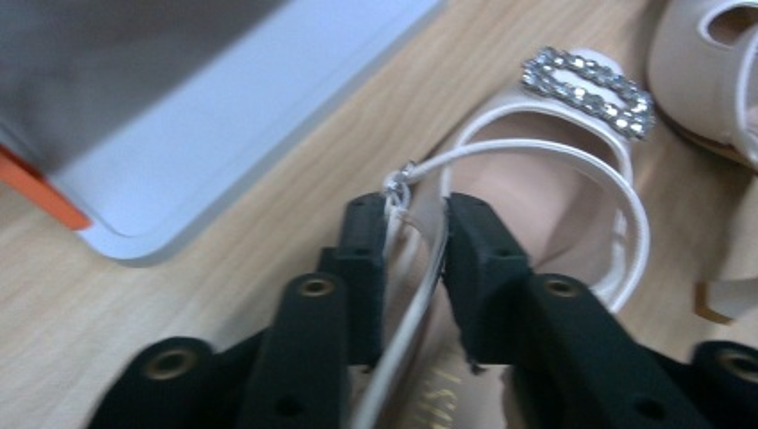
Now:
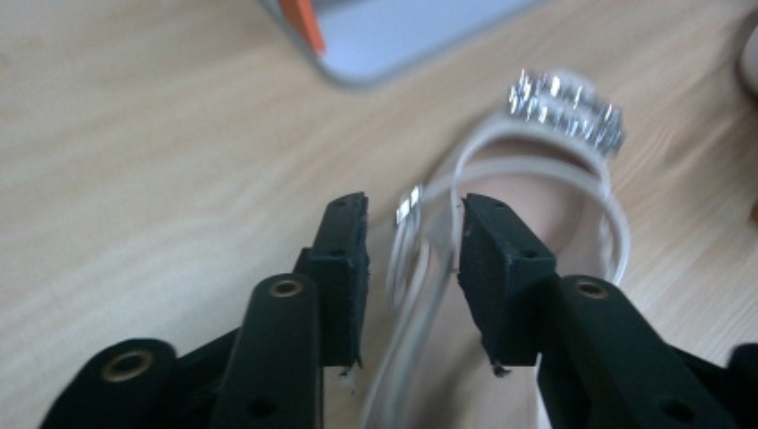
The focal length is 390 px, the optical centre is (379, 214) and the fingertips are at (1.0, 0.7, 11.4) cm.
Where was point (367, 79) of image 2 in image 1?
[179, 236]
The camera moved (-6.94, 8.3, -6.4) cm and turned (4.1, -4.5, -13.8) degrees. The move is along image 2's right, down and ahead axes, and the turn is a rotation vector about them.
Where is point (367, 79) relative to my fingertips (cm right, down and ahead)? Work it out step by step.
In image 1: (179, 236)
Lens distortion: small
Corrected for the turn = (179, 236) rotated by (-4.1, 4.5, 13.8) degrees = (213, 219)
Shift in x = 213 - 367 = -154 px
Pixels from centre = 213 - 379 = -166 px
Depth = (focal length * move right - pixels from centre * move ahead) / shift = (390 * (-6.94) - (-166) * (-6.4)) / (-154) = (-2706.6 - 1062.4) / (-154) = -3769 / (-154) = 24.5 cm
Right of the camera = (x - centre x) * depth / focal length = (367 - 379) * 24.5 / 390 = -0.8 cm
Down from the camera = (y - centre y) * depth / focal length = (79 - 214) * 24.5 / 390 = -8.5 cm
From the fingertips = (right, down, depth) - fingertips = (-0.8, -8.5, 24.5) - (1.0, 0.7, 11.4) = (-1.8, -9.2, 13.1) cm
If I closed now, would that point be between the fingertips? no
